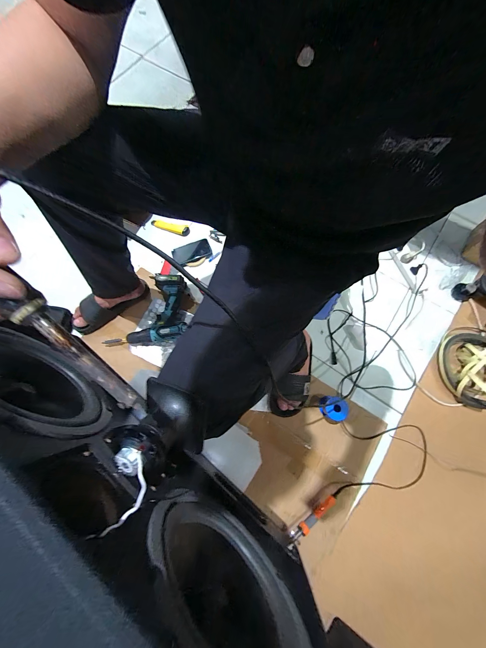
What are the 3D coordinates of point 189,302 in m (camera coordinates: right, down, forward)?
(-0.190, -0.075, 0.826)

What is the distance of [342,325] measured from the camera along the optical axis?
80.6 centimetres

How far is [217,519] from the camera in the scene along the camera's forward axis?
12.28 inches

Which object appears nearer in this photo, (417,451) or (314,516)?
(314,516)

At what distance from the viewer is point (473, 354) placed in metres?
0.743

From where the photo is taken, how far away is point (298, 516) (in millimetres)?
644

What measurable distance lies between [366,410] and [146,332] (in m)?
0.744

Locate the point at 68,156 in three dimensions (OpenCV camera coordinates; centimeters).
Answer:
(-22.0, -21.2, 29.3)

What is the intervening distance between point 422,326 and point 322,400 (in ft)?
1.522

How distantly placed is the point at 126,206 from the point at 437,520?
107.0 cm

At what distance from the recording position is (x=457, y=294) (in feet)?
2.733

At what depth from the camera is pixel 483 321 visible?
811mm

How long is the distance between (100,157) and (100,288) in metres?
0.444

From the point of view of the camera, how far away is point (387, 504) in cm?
67.3

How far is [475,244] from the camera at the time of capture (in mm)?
854

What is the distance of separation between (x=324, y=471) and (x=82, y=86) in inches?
36.79

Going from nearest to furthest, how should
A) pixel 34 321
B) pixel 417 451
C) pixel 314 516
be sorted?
pixel 34 321
pixel 314 516
pixel 417 451

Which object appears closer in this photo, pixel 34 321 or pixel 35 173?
pixel 34 321

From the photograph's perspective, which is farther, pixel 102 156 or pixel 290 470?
pixel 290 470

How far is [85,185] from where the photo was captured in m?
0.315

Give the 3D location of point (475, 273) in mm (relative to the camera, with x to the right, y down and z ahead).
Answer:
(825, -180, 826)

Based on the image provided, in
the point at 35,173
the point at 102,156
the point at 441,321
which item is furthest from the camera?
the point at 441,321

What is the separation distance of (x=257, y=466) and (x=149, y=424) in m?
0.267
